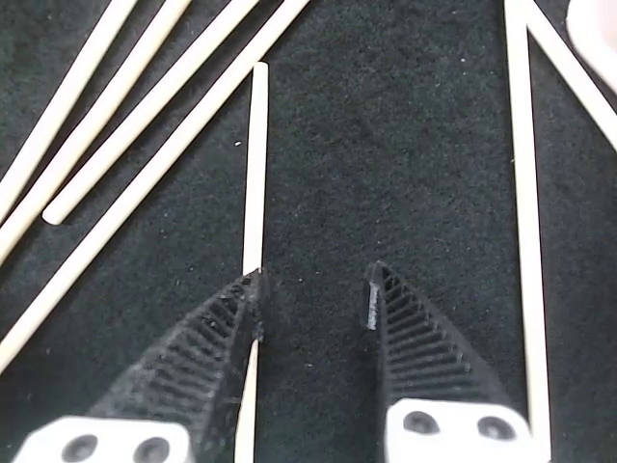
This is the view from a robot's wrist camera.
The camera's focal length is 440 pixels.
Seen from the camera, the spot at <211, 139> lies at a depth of 0.14 m.
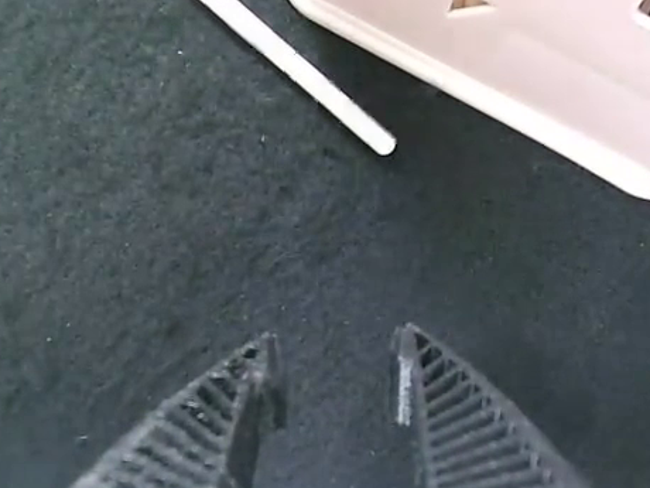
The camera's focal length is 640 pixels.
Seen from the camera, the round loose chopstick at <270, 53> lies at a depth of 0.19 m.
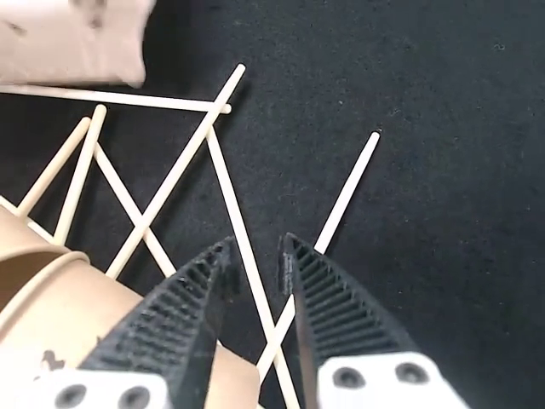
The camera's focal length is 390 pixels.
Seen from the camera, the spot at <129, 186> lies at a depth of 0.21 m.
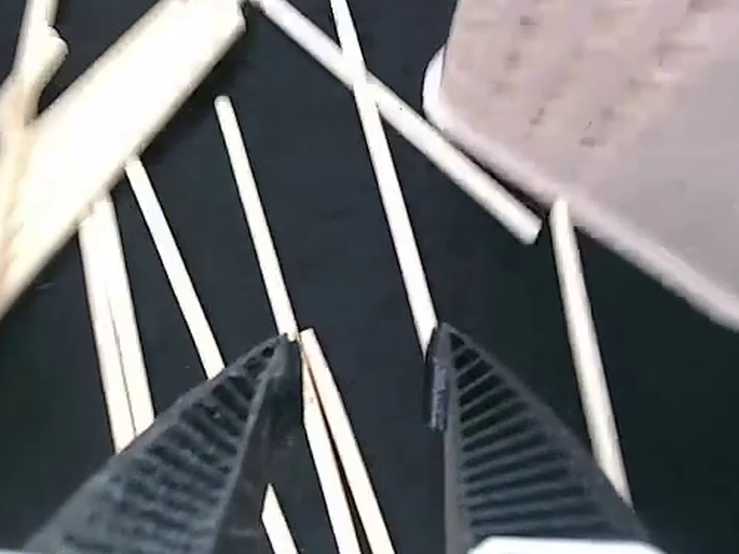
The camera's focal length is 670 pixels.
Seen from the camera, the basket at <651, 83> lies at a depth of 0.16 m.
